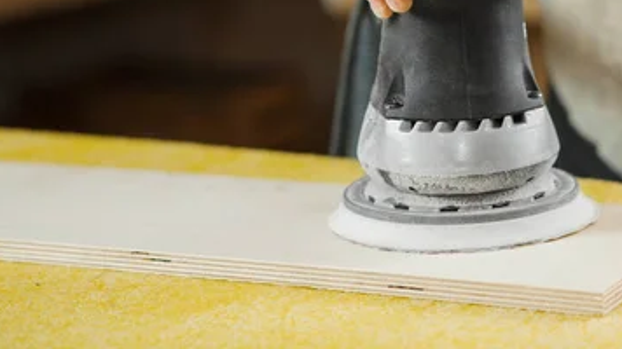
Query: What is the true length of the white sanding disc @ (465,231), not its size in pixels? Round it. Don't use digits.
Result: five inches
Query: What's the depth of the white sanding disc @ (465,231) in this frame? Round it. Don't use digits.
Result: forty-two inches
Query: Guess how far the orbital sander @ (462,112) is from the lens. Round it. Don't use digits.
Result: forty-two inches
